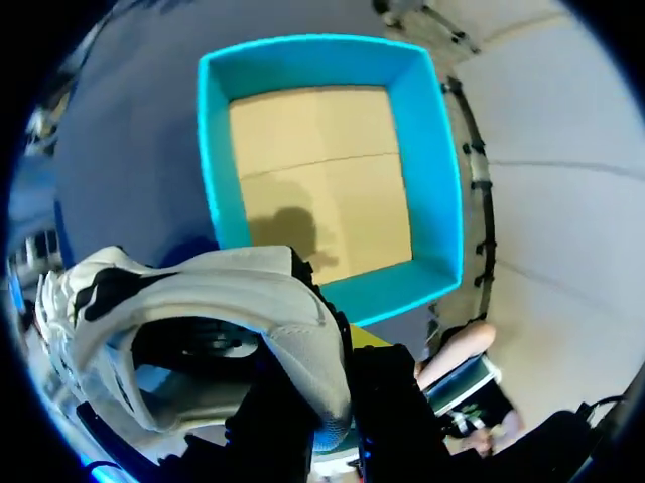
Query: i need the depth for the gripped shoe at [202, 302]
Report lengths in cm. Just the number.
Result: 7.5
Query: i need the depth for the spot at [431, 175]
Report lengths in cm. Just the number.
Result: 29.1
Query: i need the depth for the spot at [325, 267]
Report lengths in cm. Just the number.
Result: 37.1
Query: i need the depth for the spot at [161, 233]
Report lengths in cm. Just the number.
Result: 28.8
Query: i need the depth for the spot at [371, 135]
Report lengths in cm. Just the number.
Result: 33.3
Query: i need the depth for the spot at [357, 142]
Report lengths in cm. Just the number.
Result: 33.2
